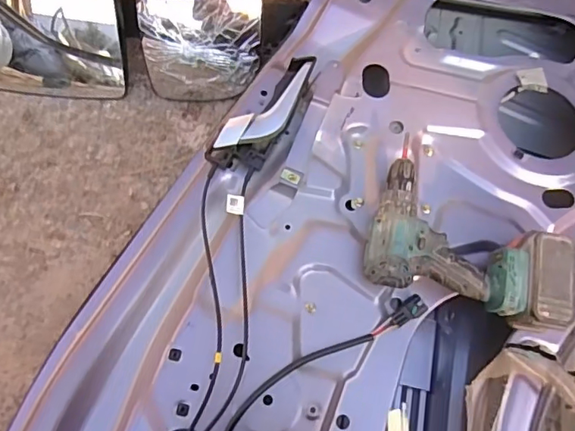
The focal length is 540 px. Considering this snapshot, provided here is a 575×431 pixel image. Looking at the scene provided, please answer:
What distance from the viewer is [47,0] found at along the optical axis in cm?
133.5

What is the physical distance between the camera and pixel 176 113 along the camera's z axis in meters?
0.976

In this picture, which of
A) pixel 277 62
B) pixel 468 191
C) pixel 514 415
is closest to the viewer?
pixel 514 415

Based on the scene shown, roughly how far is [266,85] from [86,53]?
857mm

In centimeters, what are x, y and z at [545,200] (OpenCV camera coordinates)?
(35.5, -2.1, 74.8)

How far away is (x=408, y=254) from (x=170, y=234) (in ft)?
0.996

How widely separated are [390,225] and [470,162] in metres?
0.187

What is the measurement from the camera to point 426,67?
2.578 ft

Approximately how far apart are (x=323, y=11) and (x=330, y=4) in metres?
0.014

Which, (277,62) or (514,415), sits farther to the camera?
(277,62)

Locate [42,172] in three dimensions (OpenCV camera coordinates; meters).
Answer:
(-0.423, -0.075, 0.920)

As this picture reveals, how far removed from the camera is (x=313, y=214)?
0.705 meters

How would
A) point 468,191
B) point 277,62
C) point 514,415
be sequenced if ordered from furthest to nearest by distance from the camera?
point 277,62 → point 468,191 → point 514,415

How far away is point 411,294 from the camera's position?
678 millimetres

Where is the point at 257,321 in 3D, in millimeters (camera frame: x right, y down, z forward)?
(-35, 125, 635)

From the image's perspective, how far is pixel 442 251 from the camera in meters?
0.646

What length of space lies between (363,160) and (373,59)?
16.0 centimetres

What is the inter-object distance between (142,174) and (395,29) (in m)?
0.476

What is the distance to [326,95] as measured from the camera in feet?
2.429

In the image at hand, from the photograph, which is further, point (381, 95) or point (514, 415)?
point (381, 95)

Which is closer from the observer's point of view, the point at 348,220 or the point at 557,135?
the point at 348,220

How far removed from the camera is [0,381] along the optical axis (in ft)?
2.558

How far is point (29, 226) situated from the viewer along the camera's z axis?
881mm
